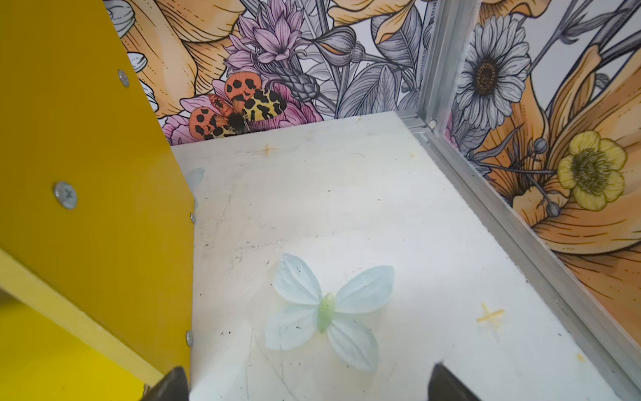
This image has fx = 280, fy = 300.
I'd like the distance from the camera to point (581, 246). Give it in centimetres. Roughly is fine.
About 27cm from the camera.
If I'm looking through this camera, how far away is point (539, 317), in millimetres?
207mm or so.
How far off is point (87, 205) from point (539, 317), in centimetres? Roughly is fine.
It comes to 29cm.
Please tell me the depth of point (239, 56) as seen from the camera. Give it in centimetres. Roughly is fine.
38cm or so.
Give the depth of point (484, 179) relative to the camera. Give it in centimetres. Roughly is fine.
The camera is 40cm from point (484, 179).
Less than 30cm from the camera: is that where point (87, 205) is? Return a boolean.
true
